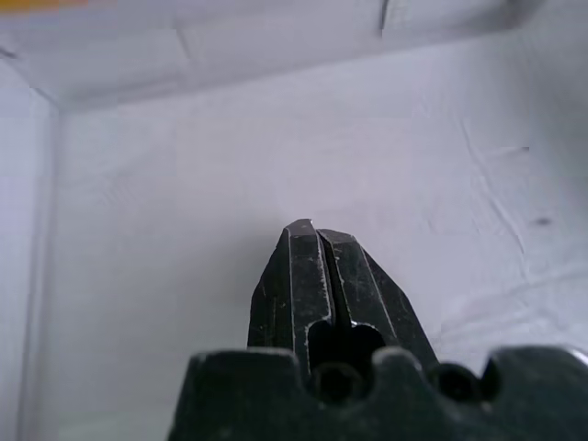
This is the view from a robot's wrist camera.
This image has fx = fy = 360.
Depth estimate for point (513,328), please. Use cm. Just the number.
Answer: 10.4
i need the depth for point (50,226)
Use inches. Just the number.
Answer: 5.0
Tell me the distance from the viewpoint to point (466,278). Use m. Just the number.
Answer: 0.110
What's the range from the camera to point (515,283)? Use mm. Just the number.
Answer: 109
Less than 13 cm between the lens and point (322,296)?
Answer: Yes
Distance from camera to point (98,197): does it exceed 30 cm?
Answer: No
